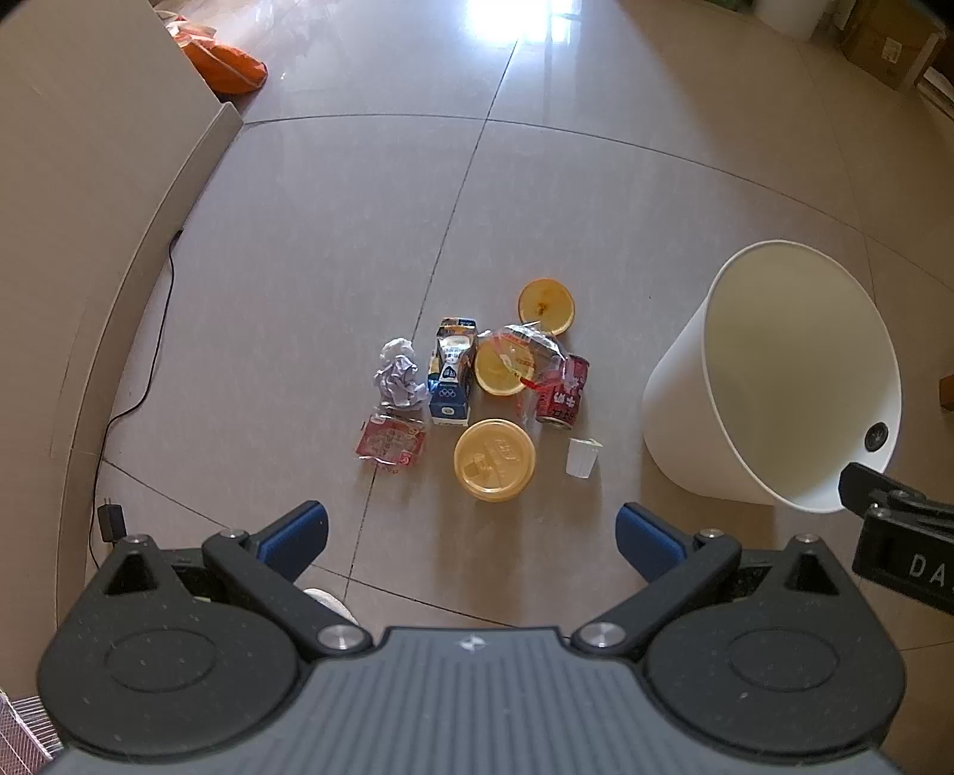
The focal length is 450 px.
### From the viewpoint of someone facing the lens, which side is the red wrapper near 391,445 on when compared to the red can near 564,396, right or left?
right

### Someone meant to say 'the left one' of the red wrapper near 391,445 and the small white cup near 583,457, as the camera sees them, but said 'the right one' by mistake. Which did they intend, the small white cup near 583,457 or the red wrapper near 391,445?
the red wrapper

